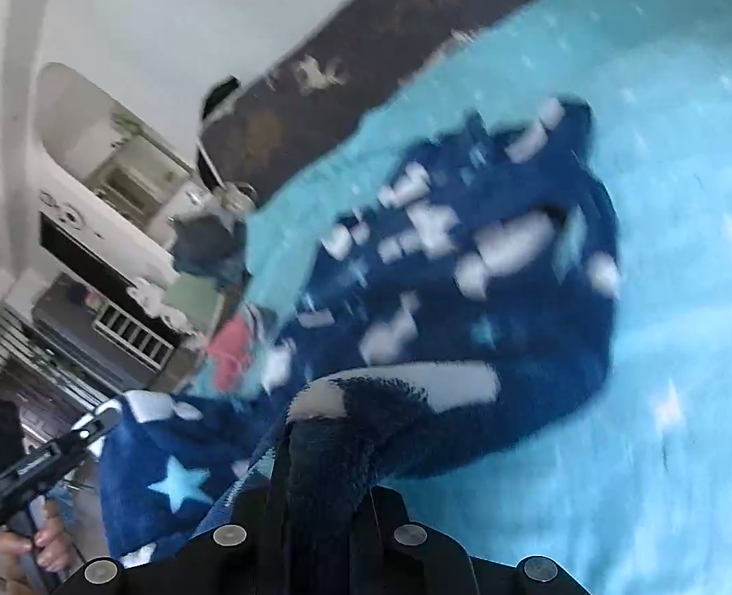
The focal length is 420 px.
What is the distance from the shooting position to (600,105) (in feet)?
1.292

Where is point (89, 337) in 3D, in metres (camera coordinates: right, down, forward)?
(-2.861, 0.358, 3.664)

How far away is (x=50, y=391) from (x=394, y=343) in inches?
193.85

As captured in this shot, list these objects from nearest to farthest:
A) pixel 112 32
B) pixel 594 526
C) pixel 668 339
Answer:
pixel 594 526 → pixel 668 339 → pixel 112 32

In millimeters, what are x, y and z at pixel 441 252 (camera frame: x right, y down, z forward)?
(64, -38, 349)

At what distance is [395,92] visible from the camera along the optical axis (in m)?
1.099

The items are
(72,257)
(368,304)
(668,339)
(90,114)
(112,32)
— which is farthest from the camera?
(72,257)

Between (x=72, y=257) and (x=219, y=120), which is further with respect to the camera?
(x=72, y=257)

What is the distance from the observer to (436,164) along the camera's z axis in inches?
20.83

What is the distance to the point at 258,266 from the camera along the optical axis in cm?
137.5

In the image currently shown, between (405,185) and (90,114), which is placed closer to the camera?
(405,185)

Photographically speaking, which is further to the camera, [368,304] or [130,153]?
[130,153]

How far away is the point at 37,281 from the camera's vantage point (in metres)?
3.528

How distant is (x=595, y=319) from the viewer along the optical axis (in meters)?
0.216

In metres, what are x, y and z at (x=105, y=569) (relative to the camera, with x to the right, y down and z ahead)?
(-0.048, 0.050, 0.055)

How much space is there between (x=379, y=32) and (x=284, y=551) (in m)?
1.388

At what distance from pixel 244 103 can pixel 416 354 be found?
5.268 feet

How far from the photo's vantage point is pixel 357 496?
0.289 ft

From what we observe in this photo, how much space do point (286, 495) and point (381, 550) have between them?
2.6cm

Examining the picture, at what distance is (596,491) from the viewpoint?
0.550 ft

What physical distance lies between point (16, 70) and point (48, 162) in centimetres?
98.0

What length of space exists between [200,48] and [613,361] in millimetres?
1921

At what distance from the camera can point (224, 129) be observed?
5.368ft
